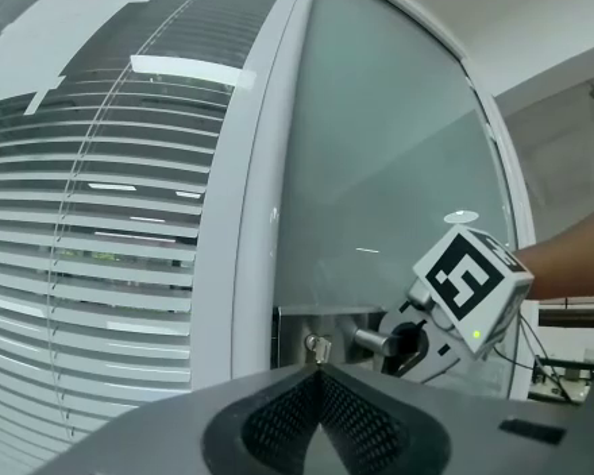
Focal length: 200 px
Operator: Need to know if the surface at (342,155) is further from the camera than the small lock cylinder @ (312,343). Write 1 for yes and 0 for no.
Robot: 1
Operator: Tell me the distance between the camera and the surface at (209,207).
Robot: 164 millimeters
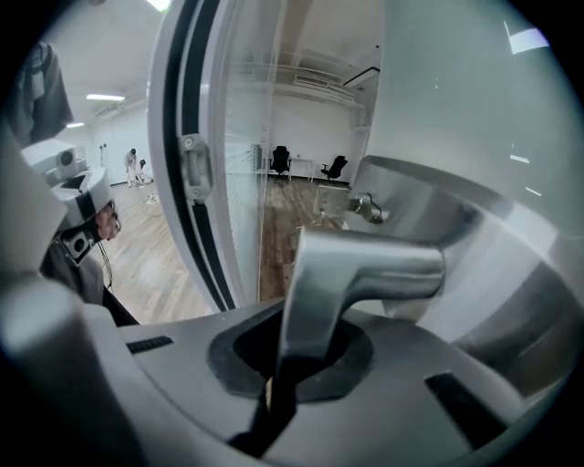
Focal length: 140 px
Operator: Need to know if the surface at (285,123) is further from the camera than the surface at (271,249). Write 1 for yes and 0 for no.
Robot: 1
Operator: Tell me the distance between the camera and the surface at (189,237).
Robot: 168 millimeters
